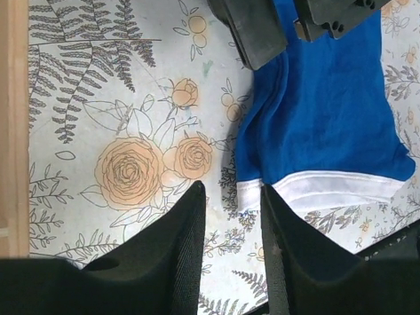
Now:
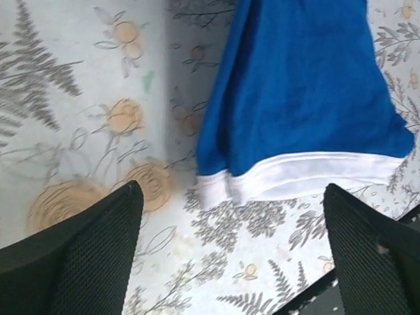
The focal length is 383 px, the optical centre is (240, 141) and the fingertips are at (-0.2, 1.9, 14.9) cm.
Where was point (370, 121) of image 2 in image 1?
[379, 148]
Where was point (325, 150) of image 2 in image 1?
[342, 170]
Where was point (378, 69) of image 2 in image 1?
[388, 105]
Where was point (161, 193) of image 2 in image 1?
[202, 165]
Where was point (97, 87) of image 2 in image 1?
[168, 63]
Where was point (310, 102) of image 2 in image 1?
[332, 128]
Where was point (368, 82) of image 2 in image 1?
[378, 115]
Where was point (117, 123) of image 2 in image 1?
[179, 97]
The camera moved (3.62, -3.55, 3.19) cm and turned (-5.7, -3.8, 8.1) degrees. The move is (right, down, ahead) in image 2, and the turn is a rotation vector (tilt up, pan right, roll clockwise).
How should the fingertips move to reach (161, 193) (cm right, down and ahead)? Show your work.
In image 1: (202, 165)
Lens distortion: small
With the camera's turn undone = (202, 165) rotated by (5.7, 3.8, -8.1) degrees = (229, 130)
Shift in x = 229 - 161 = 68 px
Pixels from centre = 229 - 240 = -11 px
Depth = (focal length · move right - pixels from centre · move ahead) / shift = (383 · 3.62 - (-11) · 3.19) / 68 = (1386.46 - (-35.09)) / 68 = 1421.55 / 68 = 20.9 cm
Right of the camera = (x - centre x) · depth / focal length = (161 - 240) · 20.9 / 383 = -4.3 cm
Down from the camera = (y - centre y) · depth / focal length = (193 - 141) · 20.9 / 383 = 2.8 cm
Offset = (right, down, depth) - fingertips = (-4.3, 2.8, 20.9) - (-0.2, 1.9, 14.9) = (-4.1, 0.9, 6.0) cm
Between the fingers? no
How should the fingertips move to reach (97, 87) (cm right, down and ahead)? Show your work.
In image 1: (168, 63)
Lens distortion: small
With the camera's turn undone = (168, 63) rotated by (5.7, 3.8, -8.1) degrees = (179, 33)
Shift in x = 179 - 97 = 82 px
Pixels from centre = 179 - 240 = -61 px
Depth = (focal length · move right - pixels from centre · move ahead) / shift = (383 · 3.62 - (-61) · 3.19) / 82 = (1386.46 - (-194.59)) / 82 = 1581.05 / 82 = 19.3 cm
Right of the camera = (x - centre x) · depth / focal length = (97 - 240) · 19.3 / 383 = -7.2 cm
Down from the camera = (y - centre y) · depth / focal length = (87 - 141) · 19.3 / 383 = -2.7 cm
Offset = (right, down, depth) - fingertips = (-7.2, -2.7, 19.3) - (-0.2, 1.9, 14.9) = (-7.0, -4.6, 4.4) cm
Between the fingers? no
